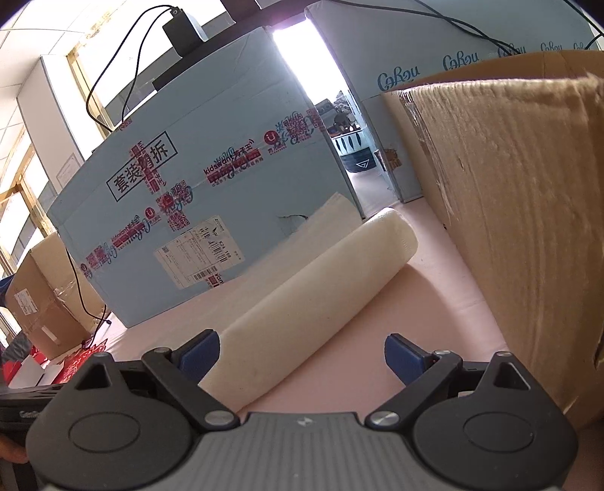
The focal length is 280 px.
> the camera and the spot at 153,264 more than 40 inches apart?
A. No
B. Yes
A.
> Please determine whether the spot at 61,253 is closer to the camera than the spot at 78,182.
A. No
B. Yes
A.
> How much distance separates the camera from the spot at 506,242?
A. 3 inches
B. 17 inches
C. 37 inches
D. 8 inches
A.
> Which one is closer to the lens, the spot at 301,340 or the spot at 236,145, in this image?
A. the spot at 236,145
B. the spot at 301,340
B.
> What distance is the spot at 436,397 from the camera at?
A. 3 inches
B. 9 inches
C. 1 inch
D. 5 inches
A.
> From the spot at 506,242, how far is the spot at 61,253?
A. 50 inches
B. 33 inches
B.
